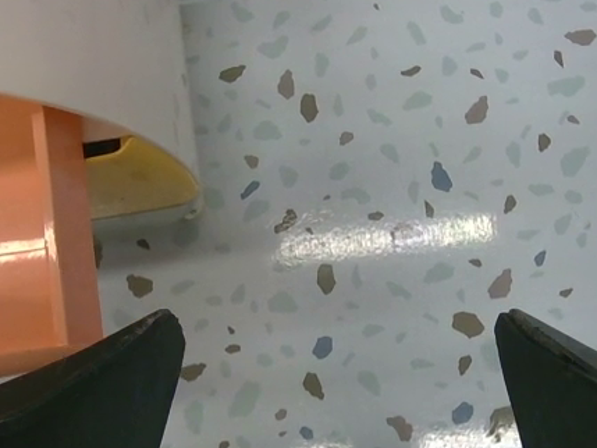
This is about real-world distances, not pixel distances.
Q: Between the spot at (x=130, y=294) and the spot at (x=562, y=323), what's the distance?
A: approx. 291mm
Q: Between the spot at (x=123, y=418) and the spot at (x=429, y=349), what's the distance?
A: approx. 271mm
Q: Between the spot at (x=448, y=171) and the spot at (x=465, y=433), what's the distance?
A: approx. 173mm
